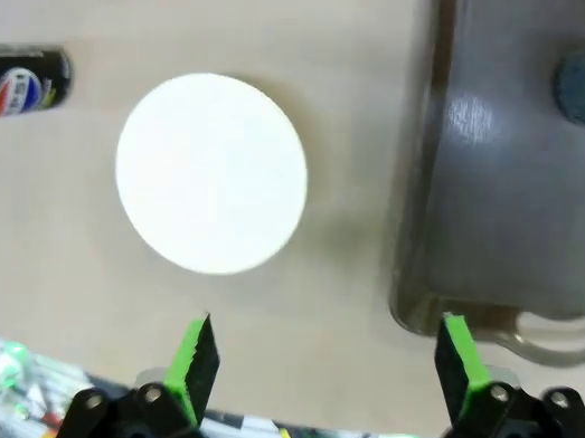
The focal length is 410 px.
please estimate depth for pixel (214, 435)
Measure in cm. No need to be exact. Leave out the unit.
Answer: 56
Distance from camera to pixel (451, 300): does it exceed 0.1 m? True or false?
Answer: true
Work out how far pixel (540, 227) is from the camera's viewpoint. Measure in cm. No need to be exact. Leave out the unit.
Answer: 24
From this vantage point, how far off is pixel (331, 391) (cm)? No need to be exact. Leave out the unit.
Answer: 31
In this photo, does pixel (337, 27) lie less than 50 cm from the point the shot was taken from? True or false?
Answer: true
